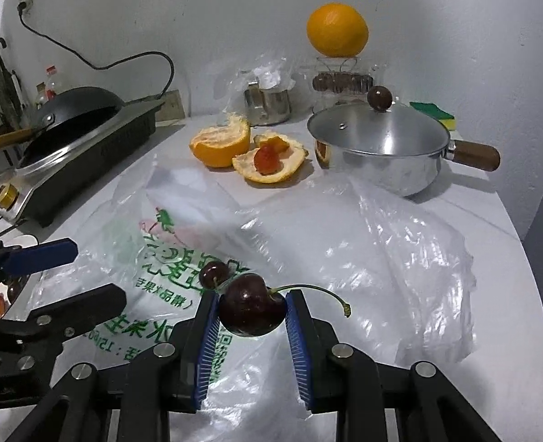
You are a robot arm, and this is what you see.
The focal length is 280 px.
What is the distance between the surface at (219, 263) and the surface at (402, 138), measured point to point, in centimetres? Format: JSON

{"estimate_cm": 24.7}

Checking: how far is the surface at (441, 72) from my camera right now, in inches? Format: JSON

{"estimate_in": 16.5}

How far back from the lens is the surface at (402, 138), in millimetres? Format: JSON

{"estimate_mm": 293}

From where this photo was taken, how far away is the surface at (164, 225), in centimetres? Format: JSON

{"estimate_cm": 21.0}

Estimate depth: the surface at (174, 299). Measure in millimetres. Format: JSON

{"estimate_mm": 225}

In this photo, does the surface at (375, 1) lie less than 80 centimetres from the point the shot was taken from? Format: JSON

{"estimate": true}

